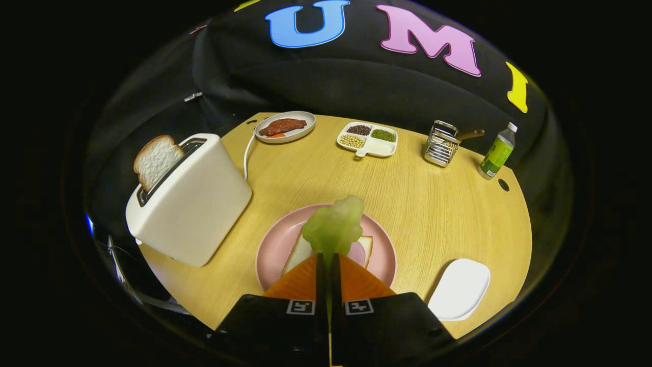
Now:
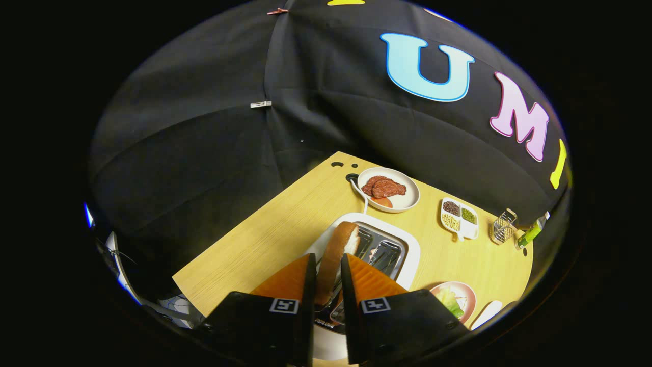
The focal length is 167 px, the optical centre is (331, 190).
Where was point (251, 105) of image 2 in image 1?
[185, 99]
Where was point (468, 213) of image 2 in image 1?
[385, 133]
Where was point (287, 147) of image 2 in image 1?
[223, 123]
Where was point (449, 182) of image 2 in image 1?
[365, 111]
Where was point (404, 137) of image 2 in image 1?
[303, 83]
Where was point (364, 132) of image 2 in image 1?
[272, 90]
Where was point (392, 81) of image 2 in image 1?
[276, 45]
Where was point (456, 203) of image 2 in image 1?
[367, 126]
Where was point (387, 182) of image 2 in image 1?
[284, 121]
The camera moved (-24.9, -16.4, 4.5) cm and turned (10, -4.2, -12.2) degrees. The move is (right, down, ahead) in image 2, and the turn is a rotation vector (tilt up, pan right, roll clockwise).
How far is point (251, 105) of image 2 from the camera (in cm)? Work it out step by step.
Same point in image 1: (185, 99)
Lens distortion: too large to triangulate
Depth: about 57.5 cm
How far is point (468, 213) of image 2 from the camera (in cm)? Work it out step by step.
Same point in image 1: (385, 133)
Lens distortion: too large to triangulate
Depth: about 42.8 cm
